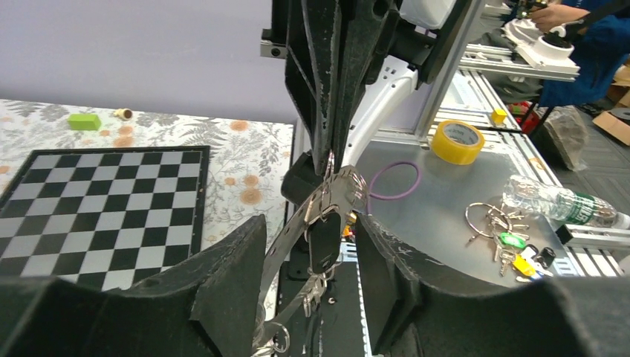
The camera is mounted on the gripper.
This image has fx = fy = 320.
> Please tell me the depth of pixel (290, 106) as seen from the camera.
750mm.
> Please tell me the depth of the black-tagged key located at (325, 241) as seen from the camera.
183mm.
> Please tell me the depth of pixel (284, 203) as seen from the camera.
586mm.
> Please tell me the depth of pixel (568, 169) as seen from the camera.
2118mm.
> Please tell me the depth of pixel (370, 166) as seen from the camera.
678mm.
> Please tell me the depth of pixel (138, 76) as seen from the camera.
694mm.
